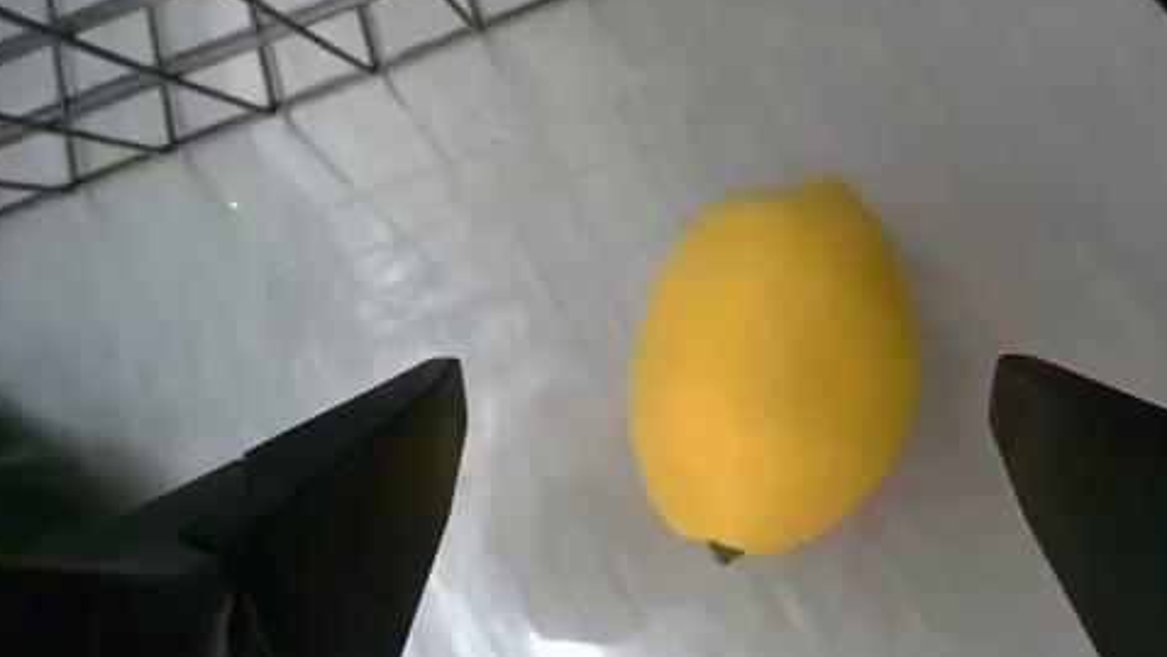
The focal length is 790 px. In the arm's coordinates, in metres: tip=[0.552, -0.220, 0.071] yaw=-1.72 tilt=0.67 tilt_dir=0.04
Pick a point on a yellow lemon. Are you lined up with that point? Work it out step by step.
Yellow lemon: at (775, 365)
Where the gripper would land if lowered vertically: (731, 403)
Error right in the picture ≈ 0.007 m
Error up in the picture ≈ 0.005 m
Picture right, in the arm's axes = (cos(yaw), sin(yaw)) = (cos(-1.72), sin(-1.72)) = (-0.149, -0.989)
Picture up, in the arm's axes = (-sin(yaw), cos(yaw)) = (0.989, -0.149)
Move = error right * picture right + error up * picture up = 0.007 * (-0.149, -0.989) + 0.005 * (0.989, -0.149) = (0.004, -0.008) m
New position = tip + move = (0.552, -0.220) + (0.004, -0.008) = (0.556, -0.228) m
Length of the move = sqrt(0.004^2 + (-0.008)^2) = 0.009 m
Lined up (within 0.02 m)? 0.009 < 0.02, so yes
